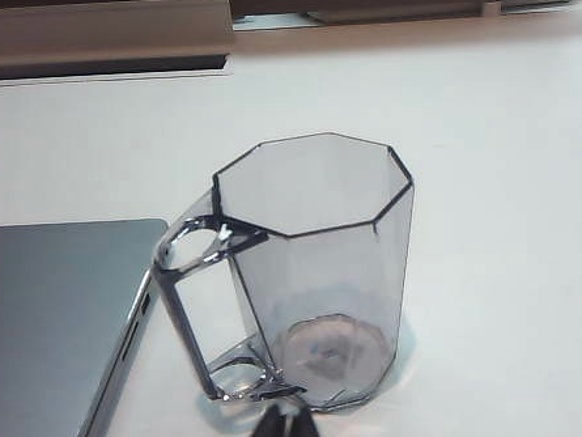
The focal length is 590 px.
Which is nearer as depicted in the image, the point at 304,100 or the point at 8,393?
the point at 8,393

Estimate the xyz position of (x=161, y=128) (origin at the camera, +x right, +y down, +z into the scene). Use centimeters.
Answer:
(-11.4, -7.9, 53.8)

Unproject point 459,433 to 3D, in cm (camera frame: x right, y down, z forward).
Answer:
(7.1, 9.0, 24.9)

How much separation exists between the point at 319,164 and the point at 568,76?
0.40 m

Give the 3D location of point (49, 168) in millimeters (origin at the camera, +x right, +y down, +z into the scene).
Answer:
(-190, -40, 492)

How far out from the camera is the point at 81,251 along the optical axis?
354 millimetres

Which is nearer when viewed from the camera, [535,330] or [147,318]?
[535,330]

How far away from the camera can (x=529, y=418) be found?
25.0 cm

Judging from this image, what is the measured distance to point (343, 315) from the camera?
0.24 metres

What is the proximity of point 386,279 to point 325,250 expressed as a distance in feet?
0.13

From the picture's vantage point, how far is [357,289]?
0.771ft

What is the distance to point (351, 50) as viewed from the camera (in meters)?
0.68

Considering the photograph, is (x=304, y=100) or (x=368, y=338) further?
(x=304, y=100)

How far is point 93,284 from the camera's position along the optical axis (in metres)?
0.33

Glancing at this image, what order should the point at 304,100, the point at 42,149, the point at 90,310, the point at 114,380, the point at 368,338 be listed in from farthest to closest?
1. the point at 304,100
2. the point at 42,149
3. the point at 90,310
4. the point at 114,380
5. the point at 368,338

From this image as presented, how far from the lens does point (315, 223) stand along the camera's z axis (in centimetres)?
27.7

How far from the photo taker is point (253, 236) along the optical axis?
214 millimetres

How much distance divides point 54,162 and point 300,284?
1.125 feet

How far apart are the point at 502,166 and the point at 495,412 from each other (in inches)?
8.75

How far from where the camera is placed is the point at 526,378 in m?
0.27

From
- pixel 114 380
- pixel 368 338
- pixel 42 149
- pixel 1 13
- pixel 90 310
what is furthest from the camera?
pixel 1 13

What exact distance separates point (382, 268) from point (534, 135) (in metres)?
0.29
